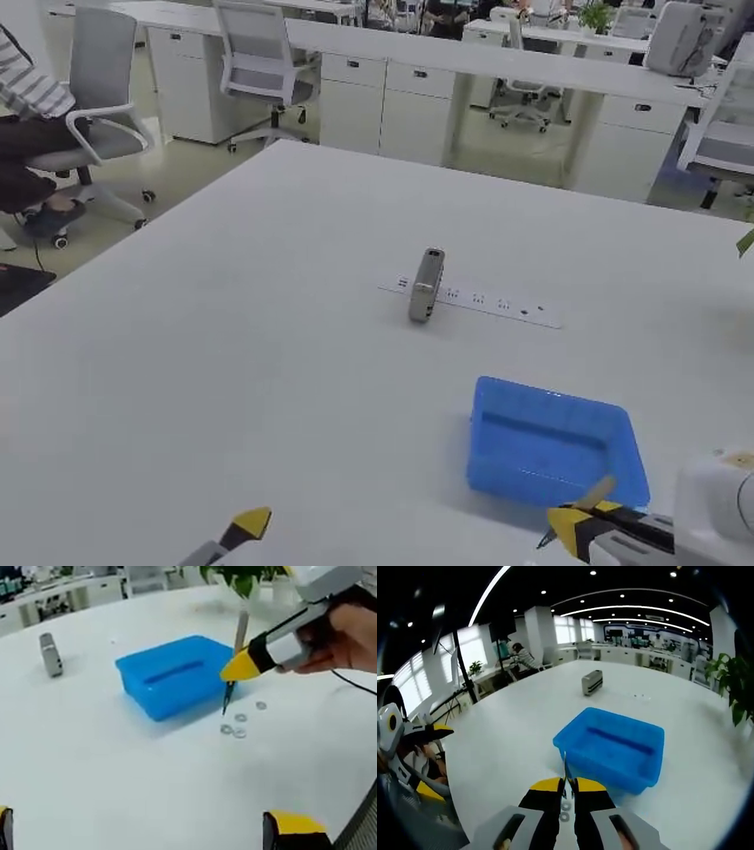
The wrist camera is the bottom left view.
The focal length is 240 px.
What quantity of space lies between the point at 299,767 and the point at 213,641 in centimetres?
24.9

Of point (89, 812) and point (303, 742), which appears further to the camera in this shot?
point (303, 742)

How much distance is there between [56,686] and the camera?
0.409 metres

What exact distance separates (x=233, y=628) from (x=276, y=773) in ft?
1.503

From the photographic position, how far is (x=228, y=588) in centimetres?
71.3

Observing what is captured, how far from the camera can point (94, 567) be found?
2.754m

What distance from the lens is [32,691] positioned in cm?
39.7

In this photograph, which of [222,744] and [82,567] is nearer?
[222,744]

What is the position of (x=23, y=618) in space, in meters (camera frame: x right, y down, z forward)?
(-1.804, -1.004, 2.124)

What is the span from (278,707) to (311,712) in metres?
0.053

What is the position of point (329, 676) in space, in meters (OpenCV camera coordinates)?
(0.272, -0.054, 0.407)

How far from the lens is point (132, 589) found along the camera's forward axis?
2.574m

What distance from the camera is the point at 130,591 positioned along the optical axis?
8.448 ft

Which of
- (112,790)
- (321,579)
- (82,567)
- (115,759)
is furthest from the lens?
(82,567)

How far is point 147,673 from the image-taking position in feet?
1.303

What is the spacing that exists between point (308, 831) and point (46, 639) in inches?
21.15

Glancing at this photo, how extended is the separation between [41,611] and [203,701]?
4459 millimetres

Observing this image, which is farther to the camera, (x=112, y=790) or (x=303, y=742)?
(x=303, y=742)

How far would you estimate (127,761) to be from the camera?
266mm

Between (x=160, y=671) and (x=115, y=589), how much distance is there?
2486mm

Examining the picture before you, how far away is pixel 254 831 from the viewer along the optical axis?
0.636ft

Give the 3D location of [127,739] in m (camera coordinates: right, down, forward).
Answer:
(-0.075, 0.040, 0.295)

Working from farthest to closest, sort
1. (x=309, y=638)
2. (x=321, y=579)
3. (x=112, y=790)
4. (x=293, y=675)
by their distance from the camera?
(x=293, y=675) > (x=112, y=790) > (x=309, y=638) > (x=321, y=579)
